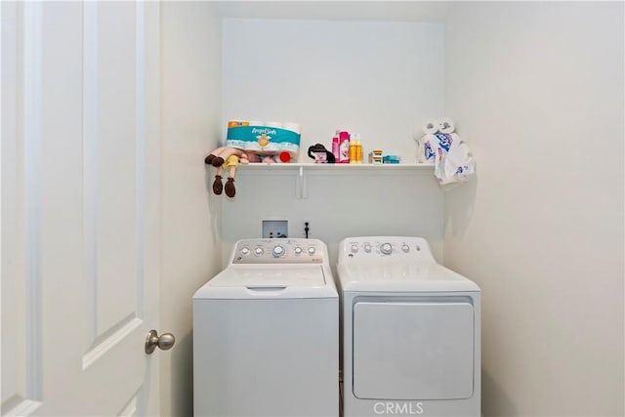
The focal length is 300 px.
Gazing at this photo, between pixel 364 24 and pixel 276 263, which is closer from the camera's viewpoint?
pixel 276 263

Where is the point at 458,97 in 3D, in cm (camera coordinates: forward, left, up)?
(188, -93, 71)

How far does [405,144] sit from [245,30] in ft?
4.47

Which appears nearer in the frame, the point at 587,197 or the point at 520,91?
the point at 587,197

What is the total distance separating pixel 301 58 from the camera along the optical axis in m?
2.07

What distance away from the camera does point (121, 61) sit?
706 millimetres

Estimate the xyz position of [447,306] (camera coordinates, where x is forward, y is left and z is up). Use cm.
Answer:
(129, -59, -42)

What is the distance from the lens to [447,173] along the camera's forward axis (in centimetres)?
172

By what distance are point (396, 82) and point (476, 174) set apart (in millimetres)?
873

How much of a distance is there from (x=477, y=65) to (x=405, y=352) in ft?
5.13

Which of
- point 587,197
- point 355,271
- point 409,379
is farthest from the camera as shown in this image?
point 355,271

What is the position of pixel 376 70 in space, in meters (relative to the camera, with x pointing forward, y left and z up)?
(2.09, -0.45, 0.97)

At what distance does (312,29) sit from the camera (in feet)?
6.82

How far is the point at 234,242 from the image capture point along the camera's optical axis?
80.6 inches

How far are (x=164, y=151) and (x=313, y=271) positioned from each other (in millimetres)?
904

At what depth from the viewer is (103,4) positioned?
0.64 metres

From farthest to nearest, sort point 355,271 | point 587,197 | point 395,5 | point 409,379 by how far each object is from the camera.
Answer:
point 395,5 > point 355,271 > point 409,379 > point 587,197

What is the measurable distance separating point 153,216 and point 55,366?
438mm

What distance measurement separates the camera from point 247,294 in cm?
126

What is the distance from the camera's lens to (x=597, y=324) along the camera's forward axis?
0.99 meters

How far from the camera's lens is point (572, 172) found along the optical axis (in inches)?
41.9

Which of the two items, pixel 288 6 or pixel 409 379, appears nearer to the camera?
pixel 409 379

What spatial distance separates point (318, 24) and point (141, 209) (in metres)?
1.89
